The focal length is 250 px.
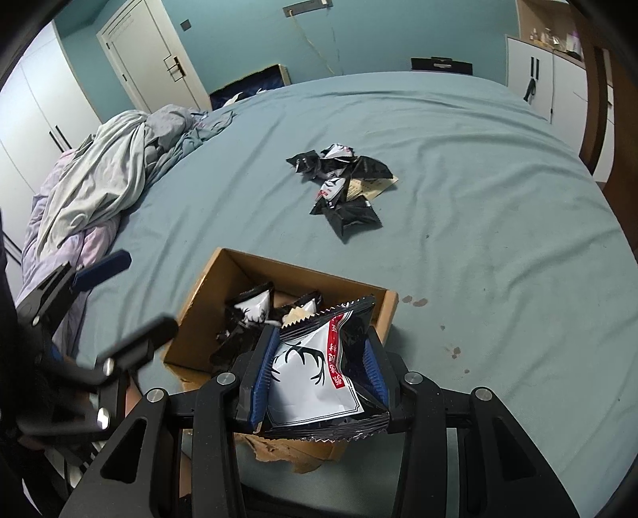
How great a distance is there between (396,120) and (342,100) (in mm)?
211

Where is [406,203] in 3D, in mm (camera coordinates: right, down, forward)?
(117, -89, 303)

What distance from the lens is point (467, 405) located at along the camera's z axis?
63mm

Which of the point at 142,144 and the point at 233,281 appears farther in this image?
the point at 142,144

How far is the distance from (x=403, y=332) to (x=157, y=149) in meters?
0.807

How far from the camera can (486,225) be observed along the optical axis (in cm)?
25.3

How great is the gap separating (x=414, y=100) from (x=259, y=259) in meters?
0.566

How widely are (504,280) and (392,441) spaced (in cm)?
19.9

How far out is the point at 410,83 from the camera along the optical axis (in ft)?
1.813

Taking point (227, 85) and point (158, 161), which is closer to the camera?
point (158, 161)

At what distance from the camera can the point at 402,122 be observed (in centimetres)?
42.1

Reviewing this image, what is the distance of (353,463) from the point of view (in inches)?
6.54

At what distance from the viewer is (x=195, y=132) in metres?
0.640

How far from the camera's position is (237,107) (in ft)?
2.625

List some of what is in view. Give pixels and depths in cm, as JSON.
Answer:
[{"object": "snack packet", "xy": [315, 383], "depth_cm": 8.6}, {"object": "cardboard box", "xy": [199, 295], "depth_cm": 21.6}]

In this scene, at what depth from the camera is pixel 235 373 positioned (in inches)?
3.24

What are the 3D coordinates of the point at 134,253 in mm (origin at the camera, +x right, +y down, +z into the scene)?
(-388, -36, 414)

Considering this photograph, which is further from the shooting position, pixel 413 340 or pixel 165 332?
pixel 413 340
